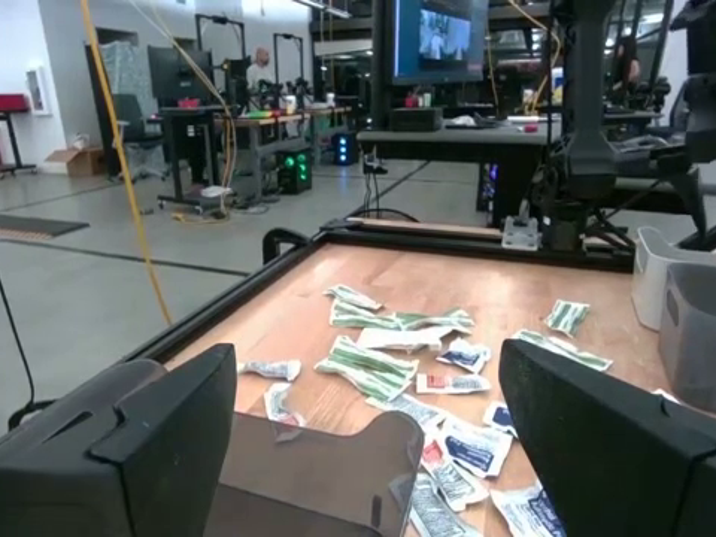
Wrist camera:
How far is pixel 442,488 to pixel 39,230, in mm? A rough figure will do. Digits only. 4197
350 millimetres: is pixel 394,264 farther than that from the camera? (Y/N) Y
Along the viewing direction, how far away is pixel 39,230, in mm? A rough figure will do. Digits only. 3602
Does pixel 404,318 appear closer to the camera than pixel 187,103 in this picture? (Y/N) Y
